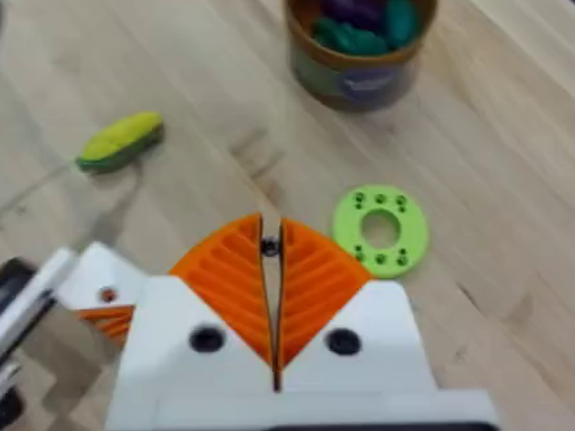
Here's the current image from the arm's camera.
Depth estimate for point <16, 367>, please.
about 27.1cm
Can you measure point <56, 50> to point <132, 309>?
about 35.9cm
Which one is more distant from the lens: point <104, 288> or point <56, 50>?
point <56, 50>
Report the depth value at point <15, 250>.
about 44.7cm
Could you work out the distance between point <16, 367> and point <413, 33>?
about 41.4cm
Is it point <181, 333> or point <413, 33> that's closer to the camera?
point <181, 333>
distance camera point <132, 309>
about 28.1cm
